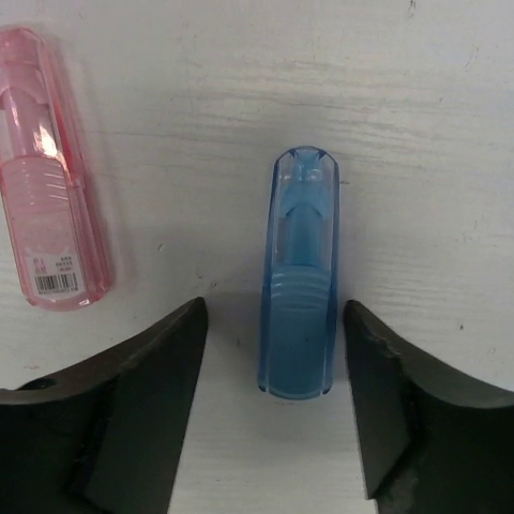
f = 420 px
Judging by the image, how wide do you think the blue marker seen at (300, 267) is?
Probably around 2.4 cm.
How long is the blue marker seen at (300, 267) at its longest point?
8.3 cm or so.
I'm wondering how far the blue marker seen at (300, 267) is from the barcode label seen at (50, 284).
About 8.0 cm.
